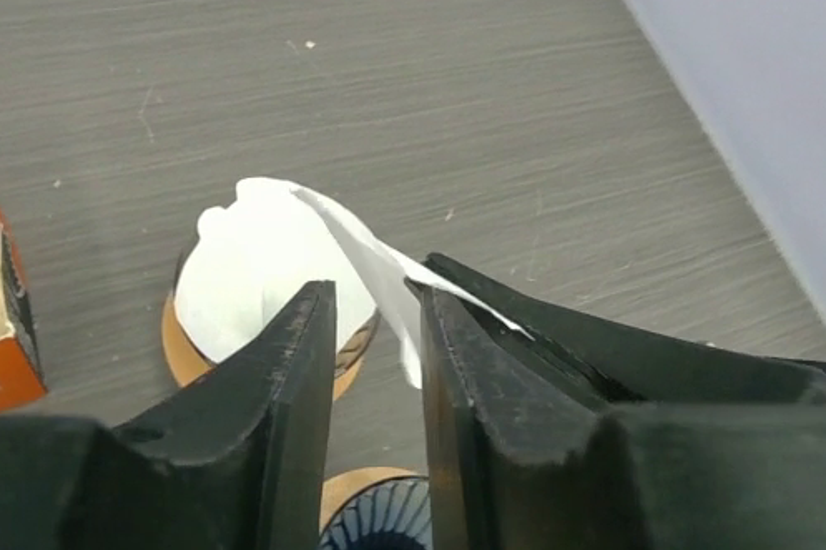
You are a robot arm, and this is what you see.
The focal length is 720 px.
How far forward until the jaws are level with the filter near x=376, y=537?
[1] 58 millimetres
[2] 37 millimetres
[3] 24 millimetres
3
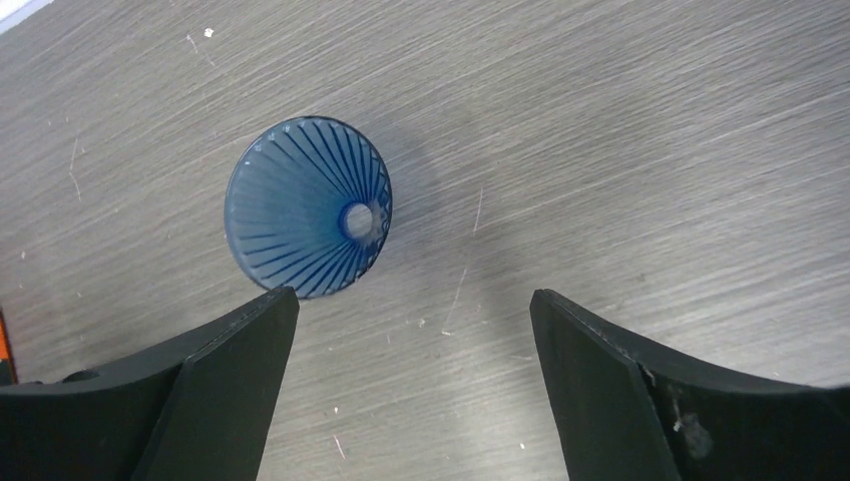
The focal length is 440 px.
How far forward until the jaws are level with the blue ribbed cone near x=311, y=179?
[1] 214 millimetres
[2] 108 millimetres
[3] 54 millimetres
2
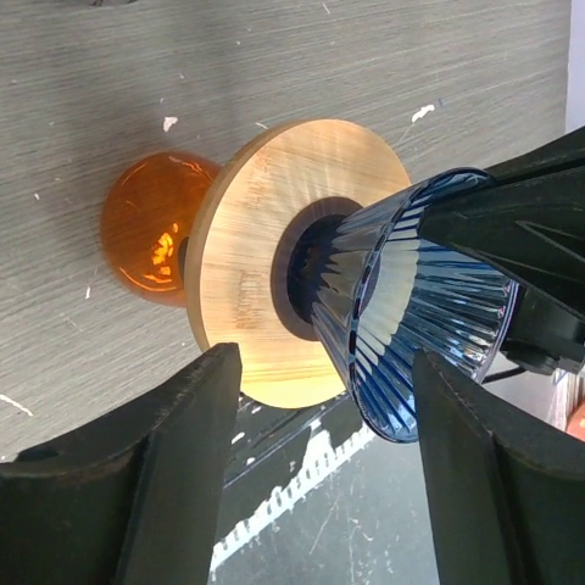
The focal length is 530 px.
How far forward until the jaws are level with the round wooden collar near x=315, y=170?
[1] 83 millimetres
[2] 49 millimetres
1
